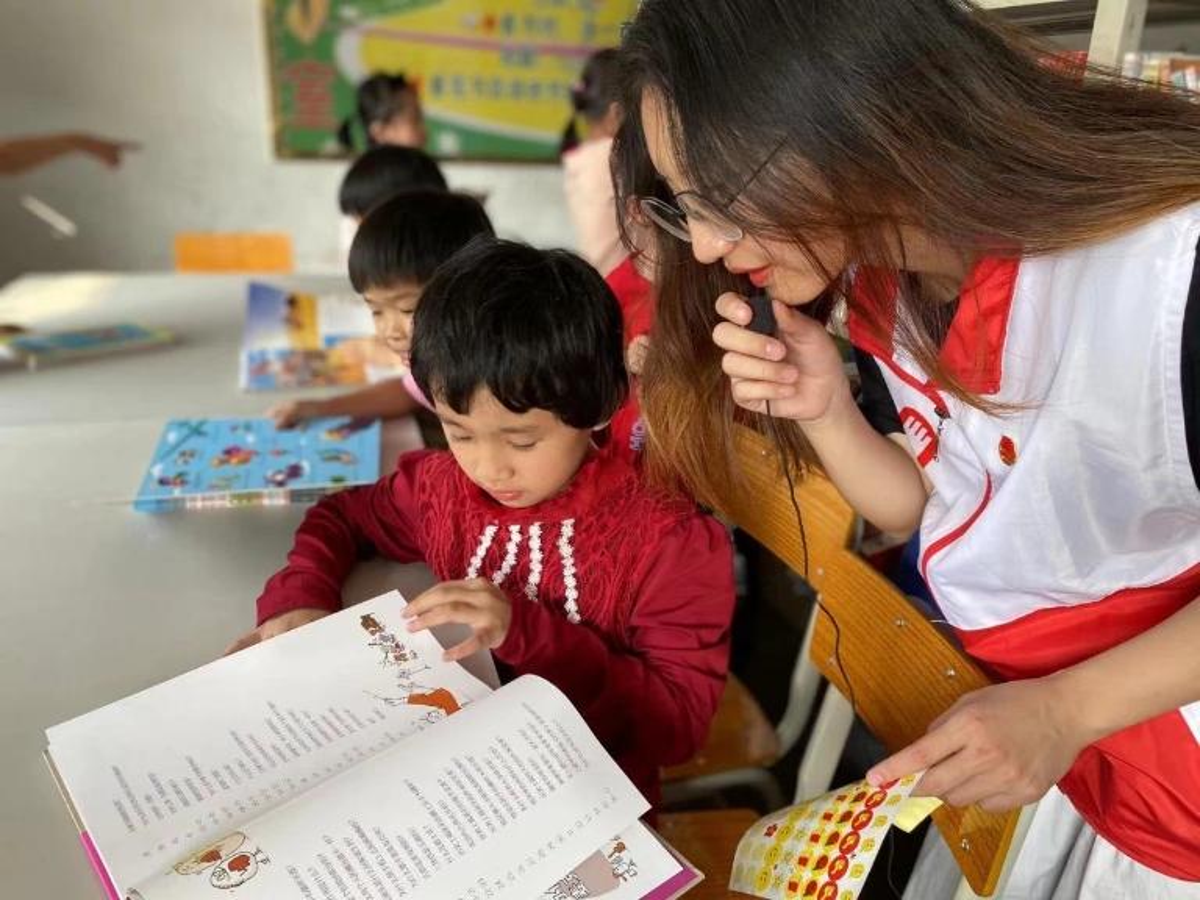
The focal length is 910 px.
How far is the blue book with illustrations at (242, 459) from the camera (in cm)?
114.2
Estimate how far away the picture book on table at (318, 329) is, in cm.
165.7
